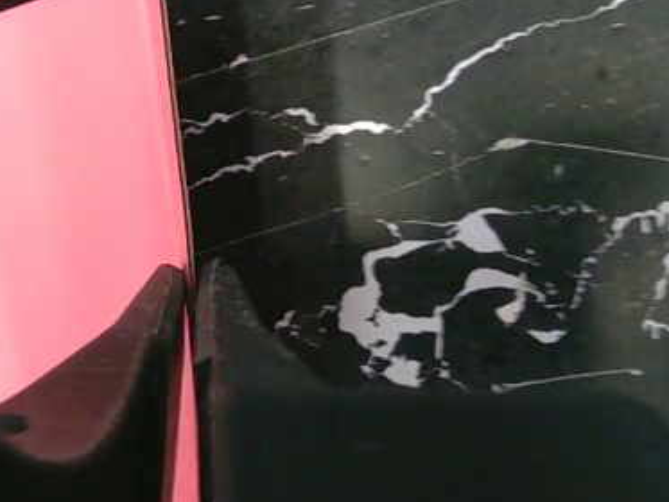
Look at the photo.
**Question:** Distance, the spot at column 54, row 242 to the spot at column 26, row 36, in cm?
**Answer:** ~5.0 centimeters.

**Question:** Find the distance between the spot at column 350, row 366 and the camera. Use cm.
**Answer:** ~17.8 centimeters.

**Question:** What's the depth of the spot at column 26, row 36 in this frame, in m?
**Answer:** ~0.171 meters.

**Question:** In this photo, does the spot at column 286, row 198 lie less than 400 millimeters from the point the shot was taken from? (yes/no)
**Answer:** Yes.

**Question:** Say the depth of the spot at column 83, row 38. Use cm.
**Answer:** ~16.6 centimeters.

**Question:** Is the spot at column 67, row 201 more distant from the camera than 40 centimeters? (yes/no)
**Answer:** No.

